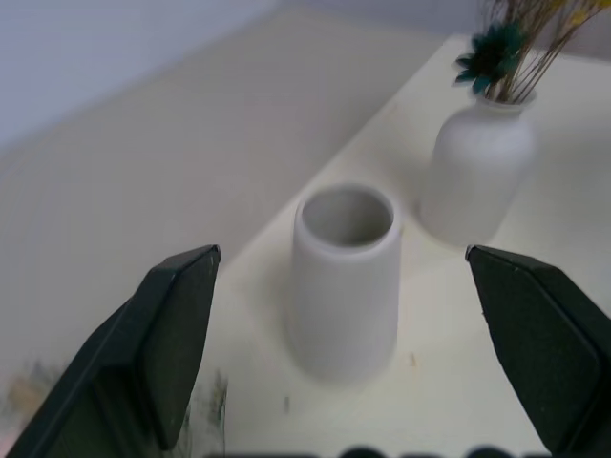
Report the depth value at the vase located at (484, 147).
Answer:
~10.9 inches
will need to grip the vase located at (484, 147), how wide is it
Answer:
~2.8 inches
